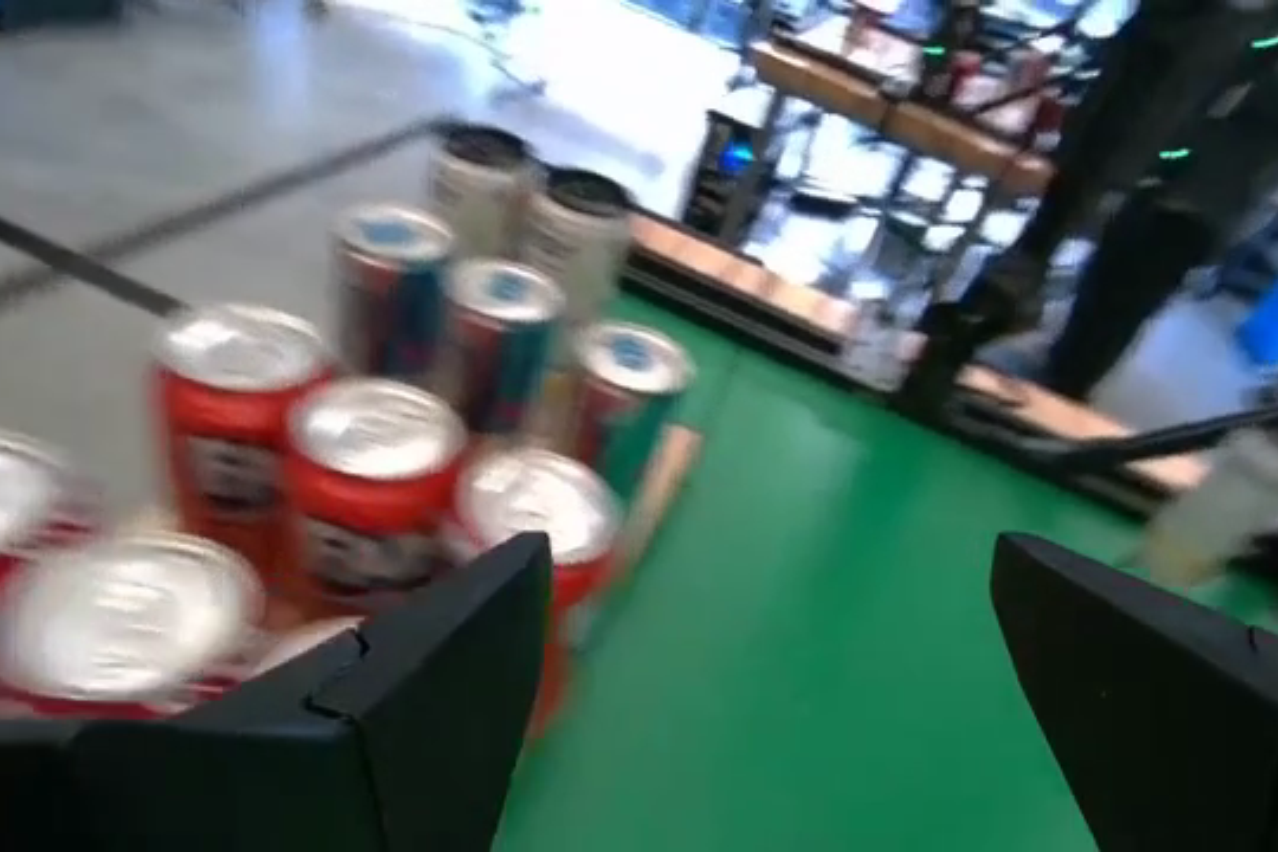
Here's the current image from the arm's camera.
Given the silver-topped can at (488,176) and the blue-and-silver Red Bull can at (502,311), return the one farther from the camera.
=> The silver-topped can
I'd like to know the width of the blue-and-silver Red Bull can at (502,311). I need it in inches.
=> 1.9 inches
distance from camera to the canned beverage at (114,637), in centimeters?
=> 19.4 centimeters
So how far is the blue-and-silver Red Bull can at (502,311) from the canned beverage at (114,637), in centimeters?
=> 19.8 centimeters
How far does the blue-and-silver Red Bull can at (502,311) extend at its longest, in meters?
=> 0.084 meters
